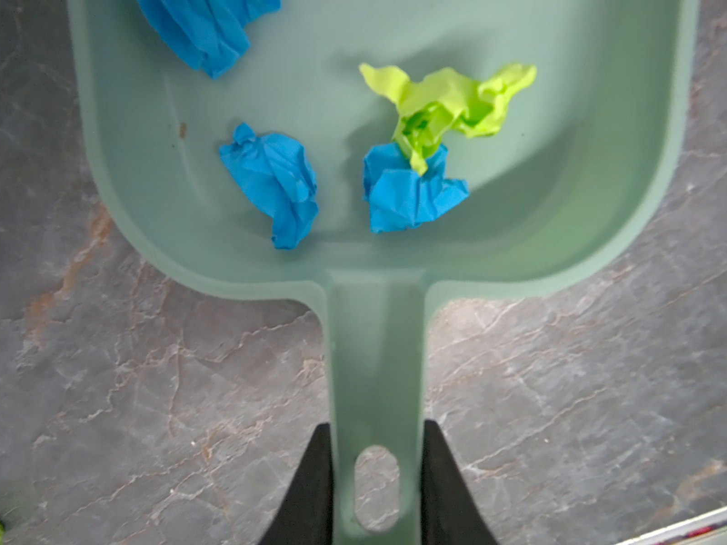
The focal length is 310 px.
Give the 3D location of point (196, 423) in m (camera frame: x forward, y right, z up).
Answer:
(0.143, -0.076, -0.064)

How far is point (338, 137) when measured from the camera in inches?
3.94

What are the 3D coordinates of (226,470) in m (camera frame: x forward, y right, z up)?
(0.152, -0.067, -0.090)

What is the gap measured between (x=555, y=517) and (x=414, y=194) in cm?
18.1

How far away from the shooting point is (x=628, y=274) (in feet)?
0.378

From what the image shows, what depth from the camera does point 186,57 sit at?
0.091 metres

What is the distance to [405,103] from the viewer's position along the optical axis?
0.087 m

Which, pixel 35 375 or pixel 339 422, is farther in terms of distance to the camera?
pixel 35 375

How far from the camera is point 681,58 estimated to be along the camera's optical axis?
0.221 ft

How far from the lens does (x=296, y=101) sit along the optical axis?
9.8 cm

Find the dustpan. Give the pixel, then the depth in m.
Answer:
(565, 189), 0.094 m

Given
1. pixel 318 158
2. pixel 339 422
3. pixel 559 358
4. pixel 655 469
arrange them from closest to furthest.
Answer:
pixel 339 422
pixel 318 158
pixel 559 358
pixel 655 469

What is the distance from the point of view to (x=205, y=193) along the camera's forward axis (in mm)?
103

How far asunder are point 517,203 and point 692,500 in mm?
185

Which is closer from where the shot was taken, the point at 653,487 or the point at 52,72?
the point at 52,72

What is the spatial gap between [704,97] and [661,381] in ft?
0.345

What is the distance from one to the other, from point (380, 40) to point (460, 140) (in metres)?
0.037

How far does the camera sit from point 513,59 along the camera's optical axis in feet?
0.299
